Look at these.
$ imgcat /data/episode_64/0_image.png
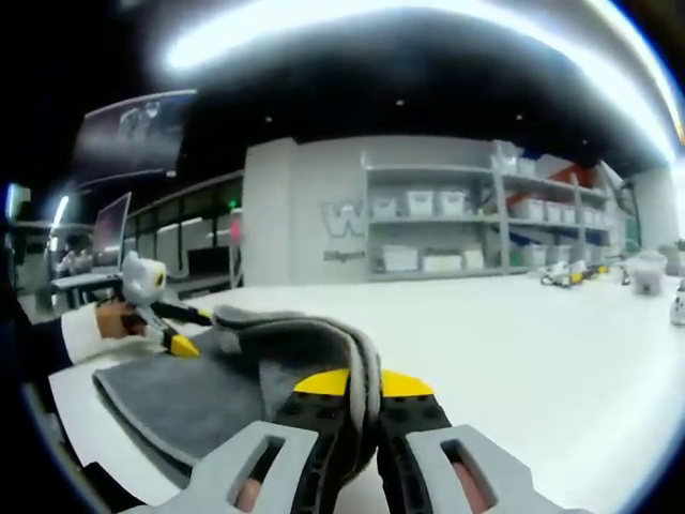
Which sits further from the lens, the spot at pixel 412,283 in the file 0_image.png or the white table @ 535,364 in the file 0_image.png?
the spot at pixel 412,283 in the file 0_image.png
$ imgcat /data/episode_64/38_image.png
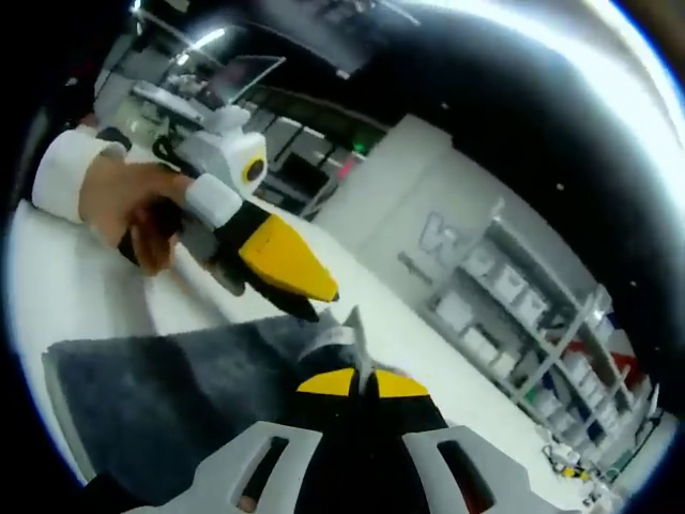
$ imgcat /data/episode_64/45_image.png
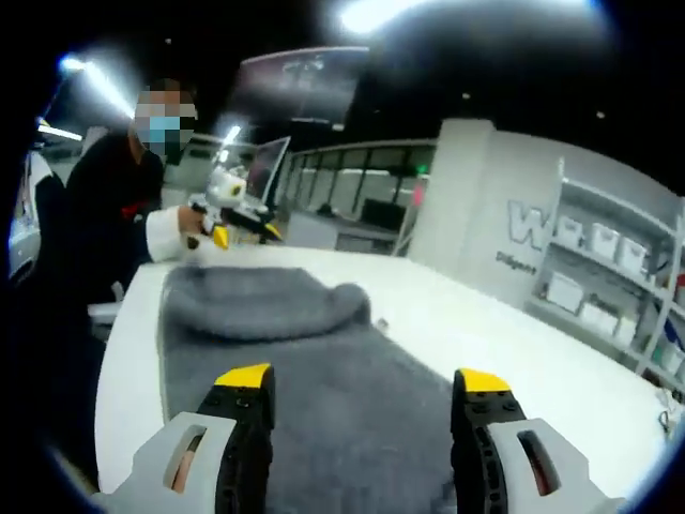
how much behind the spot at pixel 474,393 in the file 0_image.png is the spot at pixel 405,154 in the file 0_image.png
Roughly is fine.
261 cm
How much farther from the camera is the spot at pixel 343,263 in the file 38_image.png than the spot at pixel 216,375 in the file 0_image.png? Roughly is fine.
62 cm
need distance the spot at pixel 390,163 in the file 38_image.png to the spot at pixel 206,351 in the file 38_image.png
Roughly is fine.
289 cm
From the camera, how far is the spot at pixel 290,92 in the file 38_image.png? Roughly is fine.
407 cm
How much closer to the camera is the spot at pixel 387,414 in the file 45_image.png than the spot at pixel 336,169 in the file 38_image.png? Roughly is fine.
343 cm
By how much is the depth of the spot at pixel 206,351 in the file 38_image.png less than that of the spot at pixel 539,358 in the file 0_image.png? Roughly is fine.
7 cm
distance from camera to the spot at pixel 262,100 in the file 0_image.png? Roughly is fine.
199 cm
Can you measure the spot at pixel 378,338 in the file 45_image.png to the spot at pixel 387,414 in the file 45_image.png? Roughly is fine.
15 cm
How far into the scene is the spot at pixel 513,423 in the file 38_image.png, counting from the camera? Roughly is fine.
51 cm
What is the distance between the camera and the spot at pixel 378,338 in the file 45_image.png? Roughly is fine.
35 cm
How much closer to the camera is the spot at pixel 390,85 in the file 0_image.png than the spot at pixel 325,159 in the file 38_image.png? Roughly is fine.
182 cm
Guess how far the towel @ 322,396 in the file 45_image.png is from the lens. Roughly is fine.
21 cm
